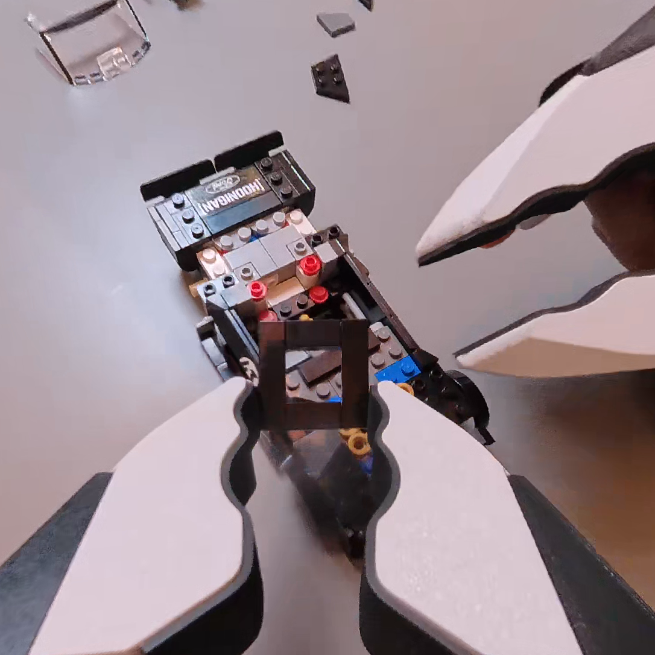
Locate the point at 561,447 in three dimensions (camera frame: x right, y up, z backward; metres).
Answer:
(0.098, -0.052, -0.199)

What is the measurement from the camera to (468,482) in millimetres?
88

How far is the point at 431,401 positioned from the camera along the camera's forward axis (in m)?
0.176

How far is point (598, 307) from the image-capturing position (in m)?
0.126

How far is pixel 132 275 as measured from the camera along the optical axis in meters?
0.220

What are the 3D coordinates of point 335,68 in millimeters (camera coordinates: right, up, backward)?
(4, 128, -286)

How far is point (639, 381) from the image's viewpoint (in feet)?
0.714

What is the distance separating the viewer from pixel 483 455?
9.6cm

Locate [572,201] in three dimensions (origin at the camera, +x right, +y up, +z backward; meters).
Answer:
(0.065, 0.031, -0.141)

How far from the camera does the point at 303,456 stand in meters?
0.160

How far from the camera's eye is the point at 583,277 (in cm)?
24.3

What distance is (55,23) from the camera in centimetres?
26.2
